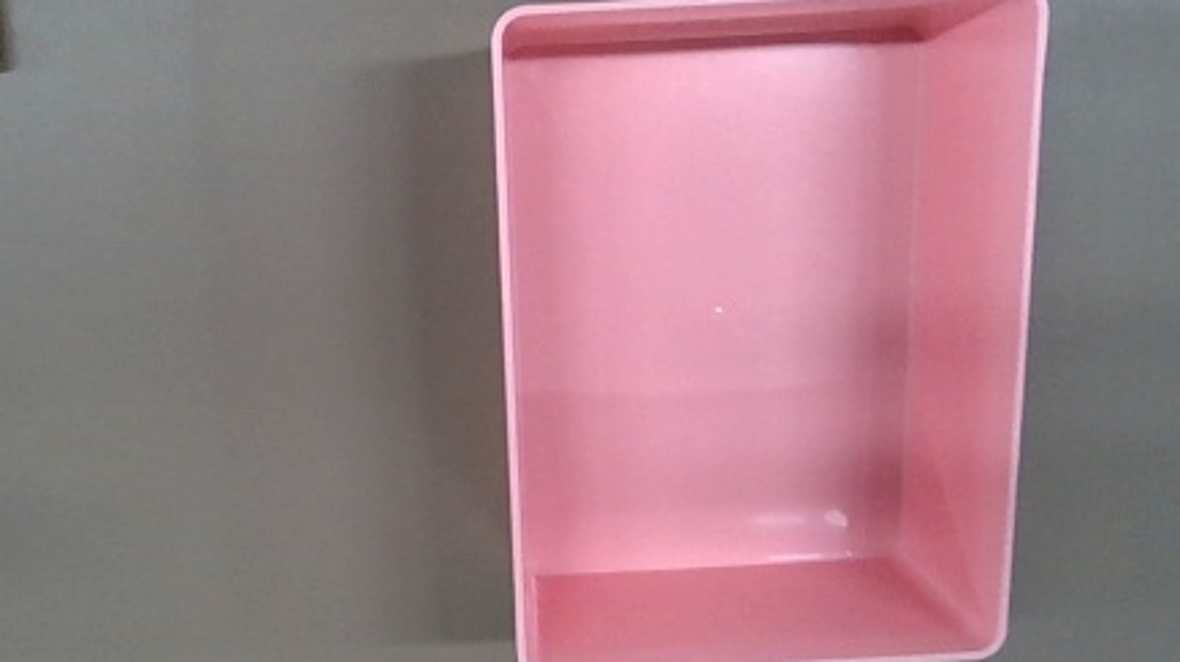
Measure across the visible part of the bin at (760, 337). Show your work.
Real size ≈ 25.6 cm
Opposite edges: (505, 343), (1026, 321)
Apparent size = √((1026 − 505)² + (343 − 321)²) = 521 px
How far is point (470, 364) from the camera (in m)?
0.586
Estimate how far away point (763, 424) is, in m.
0.592
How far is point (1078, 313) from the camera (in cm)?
57.8
